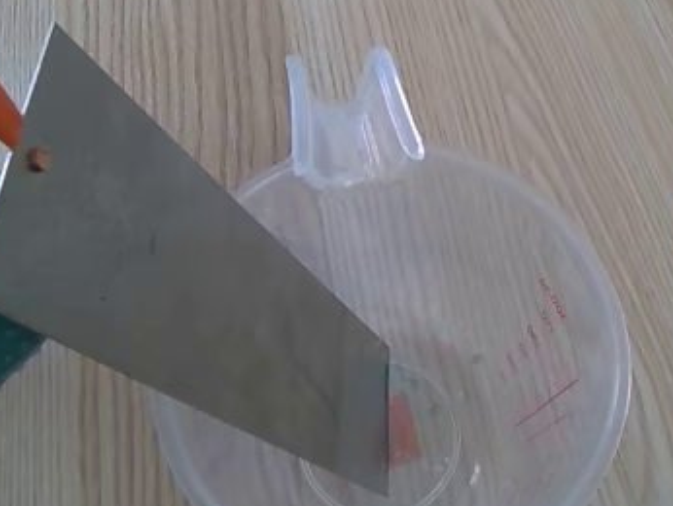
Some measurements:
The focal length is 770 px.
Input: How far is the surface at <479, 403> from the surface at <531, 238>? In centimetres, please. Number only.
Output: 8
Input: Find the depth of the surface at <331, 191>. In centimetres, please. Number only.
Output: 18
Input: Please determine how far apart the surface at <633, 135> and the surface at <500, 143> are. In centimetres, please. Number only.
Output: 5
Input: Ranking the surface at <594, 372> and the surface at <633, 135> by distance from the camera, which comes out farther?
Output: surface at <633, 135>
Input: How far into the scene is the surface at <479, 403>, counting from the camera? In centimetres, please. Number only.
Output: 23
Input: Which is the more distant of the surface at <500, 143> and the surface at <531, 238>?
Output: surface at <500, 143>
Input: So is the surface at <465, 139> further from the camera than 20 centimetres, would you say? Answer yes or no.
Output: yes
